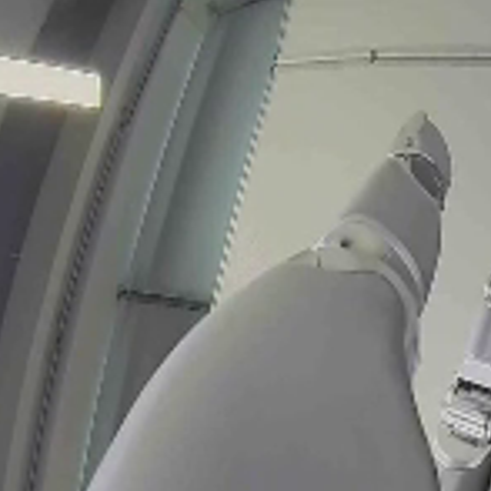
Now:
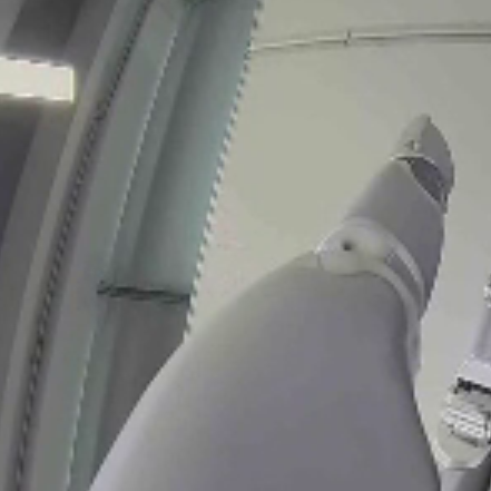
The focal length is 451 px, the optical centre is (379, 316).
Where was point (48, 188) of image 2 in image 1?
[71, 192]
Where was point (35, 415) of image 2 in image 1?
[50, 416]
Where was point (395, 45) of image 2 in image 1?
[421, 65]
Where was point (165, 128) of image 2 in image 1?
[188, 137]
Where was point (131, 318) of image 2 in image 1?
[149, 323]
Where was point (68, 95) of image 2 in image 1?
[93, 101]
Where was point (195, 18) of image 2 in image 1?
[220, 29]
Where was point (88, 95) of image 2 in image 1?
[113, 101]
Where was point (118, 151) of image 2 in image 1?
[141, 158]
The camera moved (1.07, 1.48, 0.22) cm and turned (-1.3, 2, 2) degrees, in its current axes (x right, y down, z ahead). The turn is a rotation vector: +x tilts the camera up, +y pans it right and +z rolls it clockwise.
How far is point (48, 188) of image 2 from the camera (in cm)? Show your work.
Match in image 1: (71, 192)
Lens distortion: too large to triangulate
Depth ≈ 142.2 cm
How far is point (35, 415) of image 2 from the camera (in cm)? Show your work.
Match in image 1: (50, 416)
Lens distortion: too large to triangulate
Depth ≈ 146.4 cm
